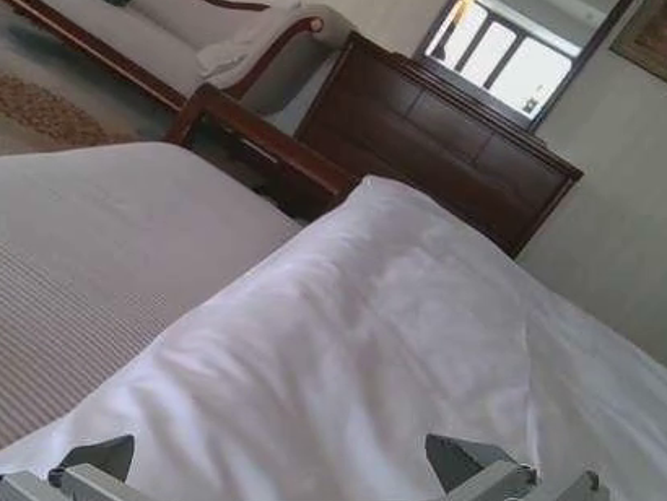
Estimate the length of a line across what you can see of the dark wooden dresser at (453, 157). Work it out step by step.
Actual size: about 114.2 cm
Opposite edges: (325, 84), (549, 212)
Size in pixels = sqrt((549 - 325)^2 + (212 - 84)^2) = 258 px
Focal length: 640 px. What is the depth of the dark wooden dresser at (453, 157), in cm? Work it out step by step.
Distance = focal length * actual size / size in pixels = 640 * 114.2 / 258 = 283.3 cm
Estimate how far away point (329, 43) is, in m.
2.73
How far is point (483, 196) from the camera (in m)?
2.84
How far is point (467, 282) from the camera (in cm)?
101.6
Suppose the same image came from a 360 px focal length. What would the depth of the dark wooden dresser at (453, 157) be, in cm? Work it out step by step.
Distance = focal length * actual size / size in pixels = 360 * 114.2 / 258 = 159.3 cm
